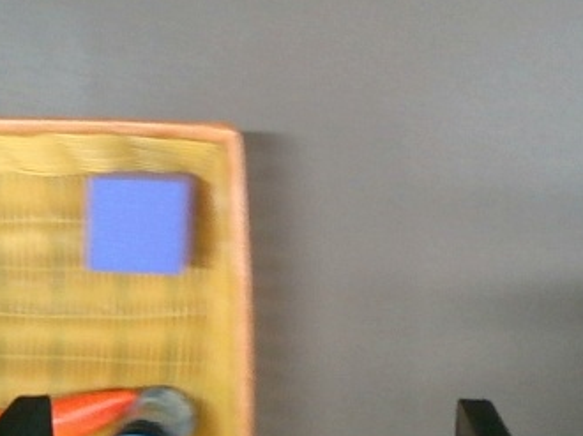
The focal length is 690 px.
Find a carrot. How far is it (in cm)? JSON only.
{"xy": [82, 415], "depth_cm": 48.1}
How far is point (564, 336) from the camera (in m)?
0.511
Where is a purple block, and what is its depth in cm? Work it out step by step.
Position in the image: (140, 212)
Opposite edges: (87, 220), (192, 225)
Size in the image = sqrt((192 - 87)^2 + (225 - 220)^2) = 105 px
Actual size: about 6.6 cm
Depth = focal length * actual size / size in the image = 690 * 6.6 / 105 = 43.4 cm
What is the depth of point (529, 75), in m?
0.500
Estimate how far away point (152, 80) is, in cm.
49.8
